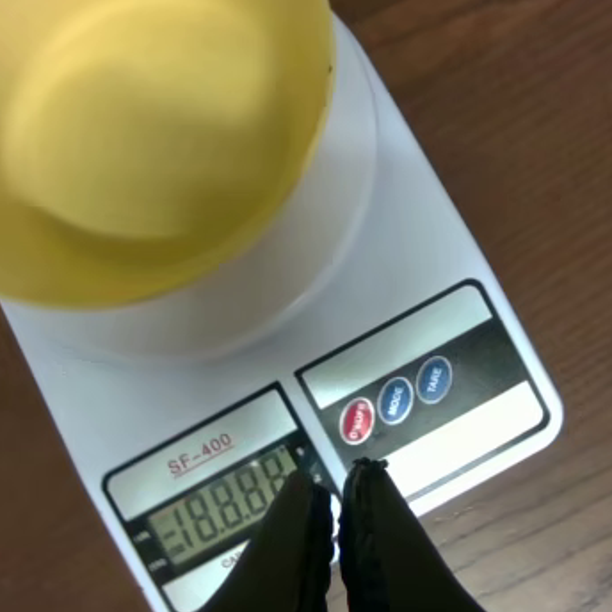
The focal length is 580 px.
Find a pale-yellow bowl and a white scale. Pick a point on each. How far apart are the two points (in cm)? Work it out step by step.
Pale-yellow bowl: pixel (89, 111), depth ≈ 18.1 cm
White scale: pixel (342, 351), depth ≈ 19.0 cm
Offset in the image plane ≈ 11.0 cm
Depth offset = 19.0 − 18.1 = 0.9 cm
Distance = √(offset in the image plane² + depth offset²) = √(11.0² + 0.9²) = 11.0 cm
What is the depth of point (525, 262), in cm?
21.2
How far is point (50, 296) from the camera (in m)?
0.136
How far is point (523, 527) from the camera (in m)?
0.202
